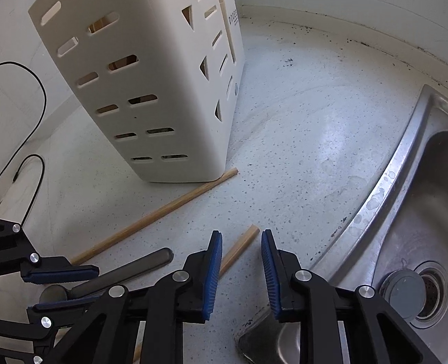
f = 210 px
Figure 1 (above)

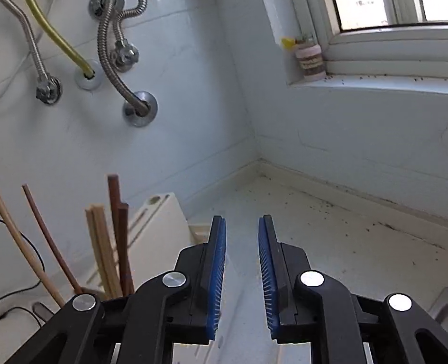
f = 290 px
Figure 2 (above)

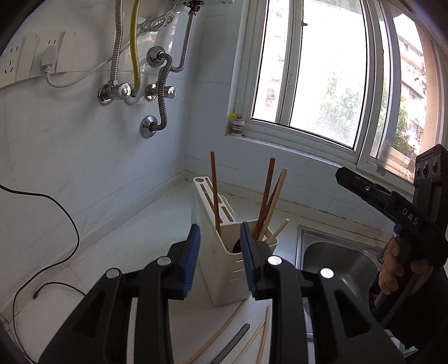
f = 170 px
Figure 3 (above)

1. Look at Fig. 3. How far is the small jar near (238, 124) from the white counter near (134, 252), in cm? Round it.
51
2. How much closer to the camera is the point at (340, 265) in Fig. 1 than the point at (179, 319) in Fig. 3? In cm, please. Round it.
13
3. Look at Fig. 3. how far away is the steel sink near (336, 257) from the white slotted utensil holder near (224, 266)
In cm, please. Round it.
50
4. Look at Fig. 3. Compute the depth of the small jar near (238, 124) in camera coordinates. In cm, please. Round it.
58
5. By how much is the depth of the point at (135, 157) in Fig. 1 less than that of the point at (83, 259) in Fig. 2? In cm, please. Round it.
37
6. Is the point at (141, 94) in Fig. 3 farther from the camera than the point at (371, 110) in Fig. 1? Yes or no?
yes
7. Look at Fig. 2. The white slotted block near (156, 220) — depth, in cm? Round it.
31
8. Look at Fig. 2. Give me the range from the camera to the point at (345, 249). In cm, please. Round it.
40
